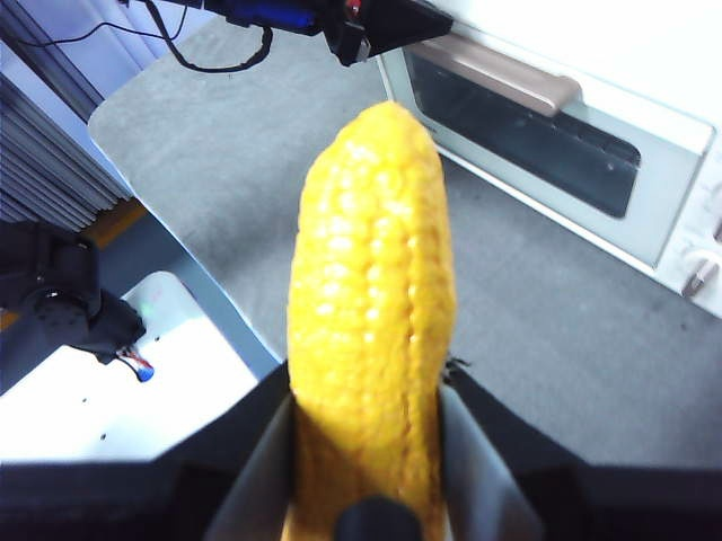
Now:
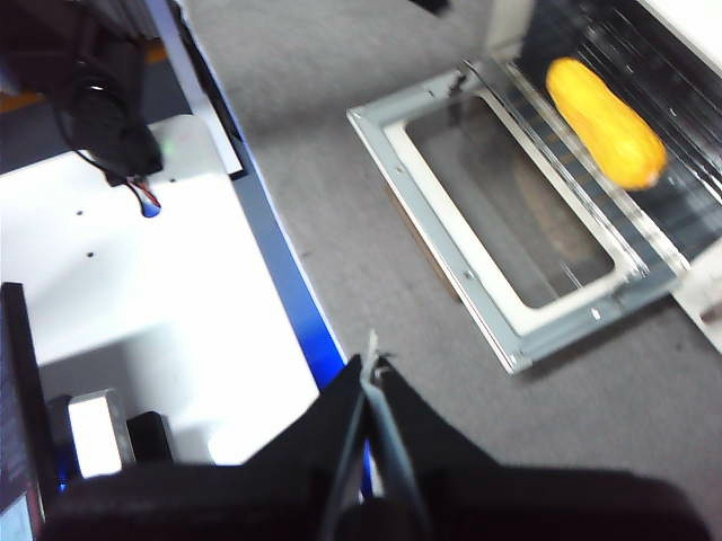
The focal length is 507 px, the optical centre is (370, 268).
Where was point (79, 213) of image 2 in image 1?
[84, 400]
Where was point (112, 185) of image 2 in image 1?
[105, 363]
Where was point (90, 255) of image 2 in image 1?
[104, 437]
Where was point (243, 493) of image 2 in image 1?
on the gripper
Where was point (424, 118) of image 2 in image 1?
hidden
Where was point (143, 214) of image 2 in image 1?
[140, 380]
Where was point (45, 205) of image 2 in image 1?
[52, 405]
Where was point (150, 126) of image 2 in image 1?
[124, 297]
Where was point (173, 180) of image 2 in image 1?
[158, 339]
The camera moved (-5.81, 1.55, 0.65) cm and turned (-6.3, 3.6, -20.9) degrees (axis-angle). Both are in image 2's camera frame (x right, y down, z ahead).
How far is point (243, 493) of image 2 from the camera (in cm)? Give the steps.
In image 1: it moves with the camera, so can't triangulate
Depth ≈ 5.4 cm
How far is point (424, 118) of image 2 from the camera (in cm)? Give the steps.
In image 1: hidden, so can't triangulate
Depth ≈ 54.2 cm
